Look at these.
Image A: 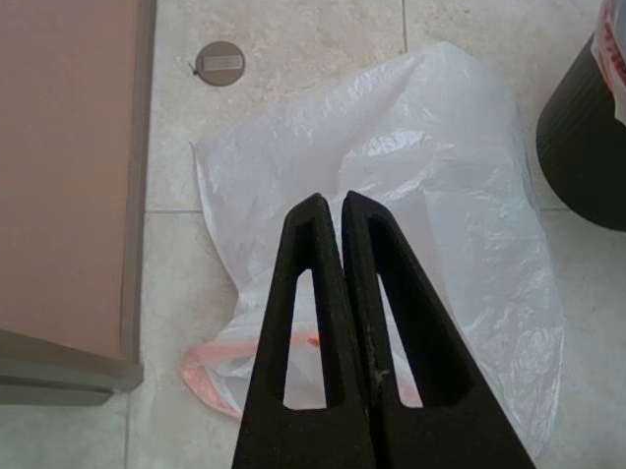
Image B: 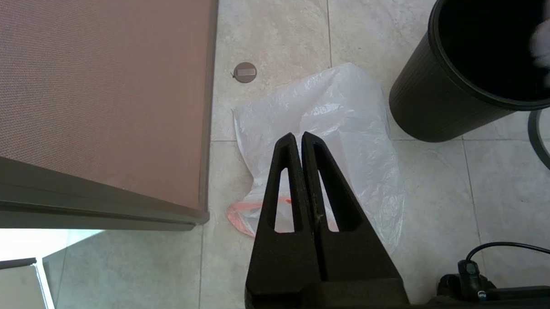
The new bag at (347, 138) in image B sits 56.4 cm from the camera.
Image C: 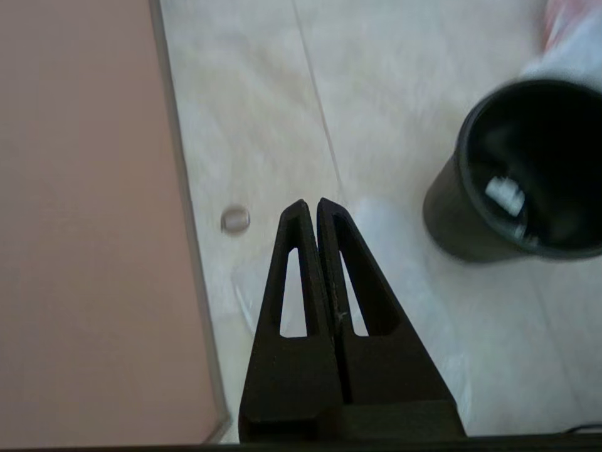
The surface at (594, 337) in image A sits 69.7 cm from the camera.
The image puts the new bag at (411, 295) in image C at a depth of 65.0 cm.
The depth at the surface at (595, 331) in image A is 69.9 cm.
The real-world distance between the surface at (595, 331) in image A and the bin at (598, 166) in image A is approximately 18.2 cm.
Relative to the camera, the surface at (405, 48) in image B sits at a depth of 81.0 cm.
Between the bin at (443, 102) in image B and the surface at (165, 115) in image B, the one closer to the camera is the surface at (165, 115) in image B.
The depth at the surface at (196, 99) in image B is 61.9 cm.
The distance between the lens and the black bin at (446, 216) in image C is 64.5 cm.
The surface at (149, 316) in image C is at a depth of 48.5 cm.
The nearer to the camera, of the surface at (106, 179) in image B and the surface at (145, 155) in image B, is the surface at (106, 179) in image B.
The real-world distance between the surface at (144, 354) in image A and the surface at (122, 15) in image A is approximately 34.6 cm.
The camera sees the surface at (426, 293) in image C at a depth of 65.3 cm.
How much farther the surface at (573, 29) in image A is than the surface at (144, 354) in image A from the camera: 15.5 cm.
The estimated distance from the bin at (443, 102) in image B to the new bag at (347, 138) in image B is 17.3 cm.
